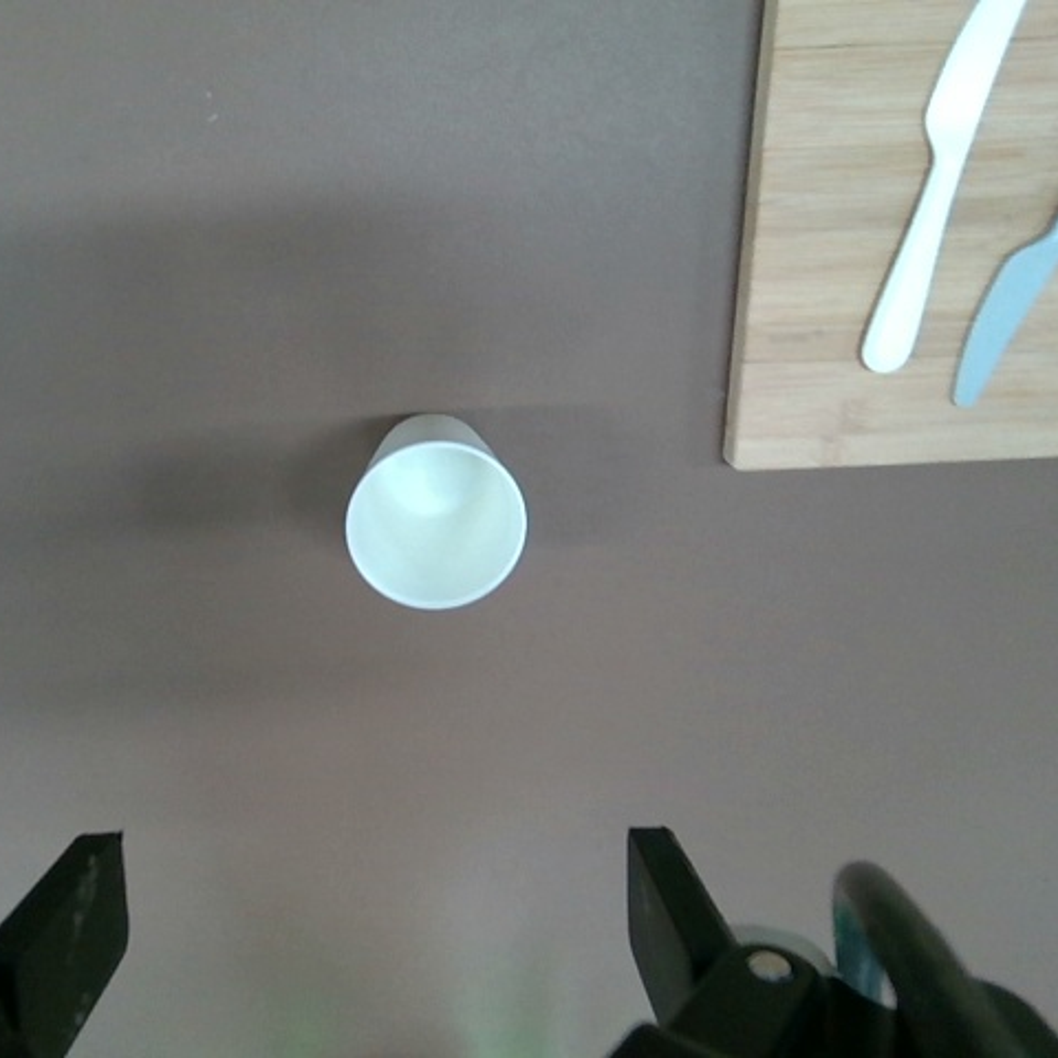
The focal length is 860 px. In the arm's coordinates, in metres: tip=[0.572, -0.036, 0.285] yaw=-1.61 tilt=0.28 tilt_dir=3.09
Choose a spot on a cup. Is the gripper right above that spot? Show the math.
Cup: at (435, 523)
Going straight down, the gripper lands at: (406, 430)
Offset right in the picture ≈ 0.014 m
Offset up in the picture ≈ -0.045 m
Picture right, in the arm's axes = (cos(yaw), sin(yaw)) = (cos(-1.61), sin(-1.61)) = (-0.039, -0.999)
Picture up, in the arm's axes = (-sin(yaw), cos(yaw)) = (0.999, -0.039)
Move = offset right × picture right + offset up × picture up = 0.014 × (-0.039, -0.999) + (-0.045) × (0.999, -0.039) = (-0.046, -0.012) m
Goal = tip + move = (0.572, -0.036) + (-0.046, -0.012) = (0.526, -0.048) m
Distance to move = √((-0.046)² + (-0.012)²) = 0.048 m
Lined up (within 0.02 m)? 0.048 ≥ 0.02, so no
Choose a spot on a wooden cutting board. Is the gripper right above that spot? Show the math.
Wooden cutting board: at (851, 67)
Going straight down, the gripper lands at: (406, 430)
Offset right in the picture ≈ 0.193 m
Offset up in the picture ≈ 0.161 m
Picture right, in the arm's axes = (cos(yaw), sin(yaw)) = (cos(-1.61), sin(-1.61)) = (-0.039, -0.999)
Picture up, in the arm's axes = (-sin(yaw), cos(yaw)) = (0.999, -0.039)
Move = offset right × picture right + offset up × picture up = 0.193 × (-0.039, -0.999) + 0.161 × (0.999, -0.039) = (0.153, -0.199) m
Goal = tip + move = (0.572, -0.036) + (0.153, -0.199) = (0.725, -0.235) m
Distance to move = √(0.153² + (-0.199)²) = 0.251 m
Lined up (within 0.02 m)? 0.251 ≥ 0.02, so no
